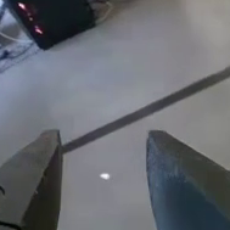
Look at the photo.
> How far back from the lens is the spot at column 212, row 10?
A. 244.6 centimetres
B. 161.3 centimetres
A
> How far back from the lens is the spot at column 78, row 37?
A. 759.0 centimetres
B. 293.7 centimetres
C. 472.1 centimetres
B
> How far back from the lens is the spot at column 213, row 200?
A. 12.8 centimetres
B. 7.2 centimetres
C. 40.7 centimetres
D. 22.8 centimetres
B
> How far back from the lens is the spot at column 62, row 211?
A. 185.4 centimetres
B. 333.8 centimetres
A
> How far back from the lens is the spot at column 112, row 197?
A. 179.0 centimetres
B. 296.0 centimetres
A
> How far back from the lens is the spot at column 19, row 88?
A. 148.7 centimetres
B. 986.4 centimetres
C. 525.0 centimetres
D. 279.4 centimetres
D
